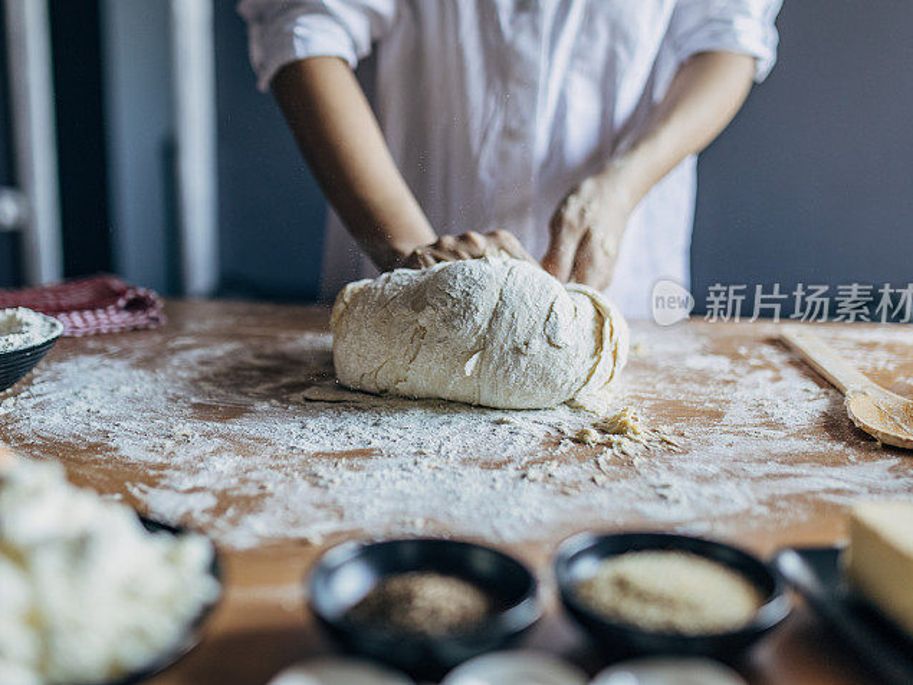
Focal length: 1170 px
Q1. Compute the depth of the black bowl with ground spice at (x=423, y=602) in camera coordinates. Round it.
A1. 60 cm.

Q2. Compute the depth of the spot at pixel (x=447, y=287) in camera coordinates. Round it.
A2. 96 cm.

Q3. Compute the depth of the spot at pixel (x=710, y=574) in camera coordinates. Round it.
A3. 62 cm.

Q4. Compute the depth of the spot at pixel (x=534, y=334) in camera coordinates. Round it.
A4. 94 cm.

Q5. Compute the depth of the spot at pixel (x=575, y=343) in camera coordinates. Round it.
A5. 95 cm.

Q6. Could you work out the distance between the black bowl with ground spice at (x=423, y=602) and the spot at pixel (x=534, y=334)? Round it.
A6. 37 cm.

